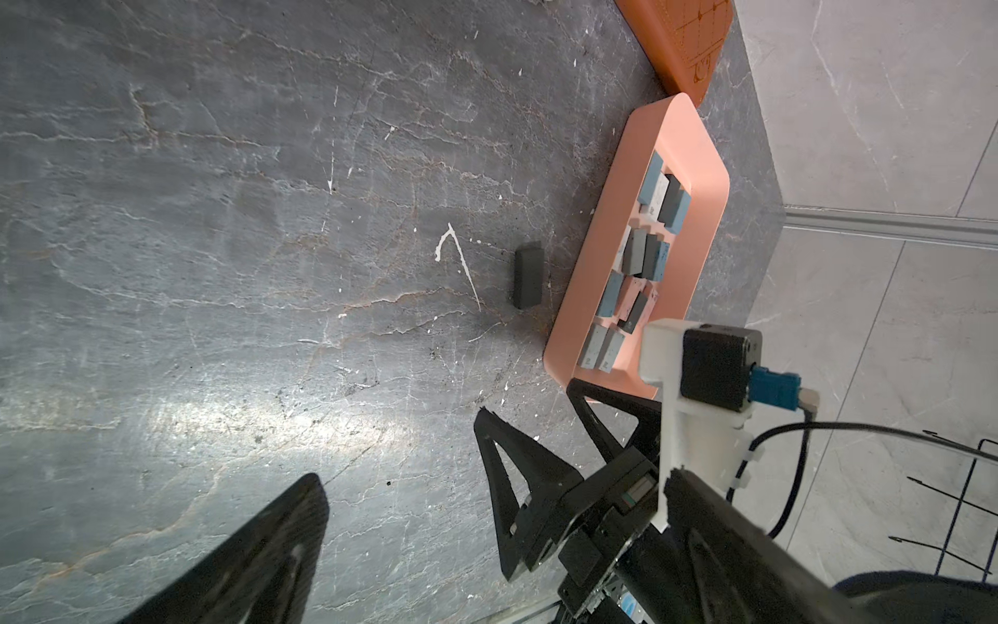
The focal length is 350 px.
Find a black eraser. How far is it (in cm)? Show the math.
Position in the image: (528, 267)
Edges: (527, 307), (530, 245)
Apparent span = √((530 − 527)² + (307 − 245)²) = 62 px
Physical span ≈ 4.8 cm
Distance from the camera = focal length × physical span ÷ apparent span = 350 × 4.8 ÷ 62 = 27.1 cm
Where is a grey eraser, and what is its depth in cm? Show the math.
Position in the image: (594, 356)
Edges: (585, 368), (599, 324)
Apparent span = √((599 − 585)² + (368 − 324)²) = 46 px
Physical span ≈ 4.4 cm
Distance from the camera = focal length × physical span ÷ apparent span = 350 × 4.4 ÷ 46 = 33.5 cm
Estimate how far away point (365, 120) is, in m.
0.185
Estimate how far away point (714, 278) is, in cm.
55.9
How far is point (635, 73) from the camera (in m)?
0.312
